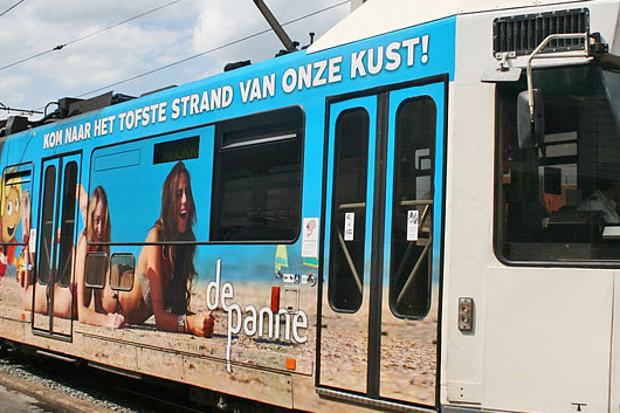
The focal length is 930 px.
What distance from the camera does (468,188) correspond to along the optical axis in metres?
5.48

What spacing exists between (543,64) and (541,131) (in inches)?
16.6

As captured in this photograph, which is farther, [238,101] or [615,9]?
[238,101]

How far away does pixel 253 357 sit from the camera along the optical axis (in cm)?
701

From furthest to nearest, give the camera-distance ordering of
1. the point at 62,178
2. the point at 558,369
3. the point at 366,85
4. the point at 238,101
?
the point at 62,178, the point at 238,101, the point at 366,85, the point at 558,369

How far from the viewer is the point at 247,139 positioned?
7434mm

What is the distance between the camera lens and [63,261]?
1026 cm

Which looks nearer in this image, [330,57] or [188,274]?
[330,57]

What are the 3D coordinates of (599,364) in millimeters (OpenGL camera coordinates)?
(1550, -845, -4981)

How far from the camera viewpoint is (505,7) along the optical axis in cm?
556

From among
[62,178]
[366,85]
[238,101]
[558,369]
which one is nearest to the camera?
[558,369]

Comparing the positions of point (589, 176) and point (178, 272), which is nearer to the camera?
point (589, 176)

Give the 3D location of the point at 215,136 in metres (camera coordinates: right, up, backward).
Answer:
(-0.80, 0.60, -7.83)

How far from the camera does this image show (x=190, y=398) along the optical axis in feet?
30.1

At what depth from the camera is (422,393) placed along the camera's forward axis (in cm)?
560

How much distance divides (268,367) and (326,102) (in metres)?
2.00

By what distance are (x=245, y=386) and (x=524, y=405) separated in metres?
2.58

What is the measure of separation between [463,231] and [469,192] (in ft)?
0.76

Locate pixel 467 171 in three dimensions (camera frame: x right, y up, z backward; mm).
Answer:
(933, 209, -5490)

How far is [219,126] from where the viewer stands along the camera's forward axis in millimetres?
7794

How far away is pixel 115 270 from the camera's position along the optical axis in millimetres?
9074

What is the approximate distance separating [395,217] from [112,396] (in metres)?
5.60

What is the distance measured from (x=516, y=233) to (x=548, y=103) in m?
0.77
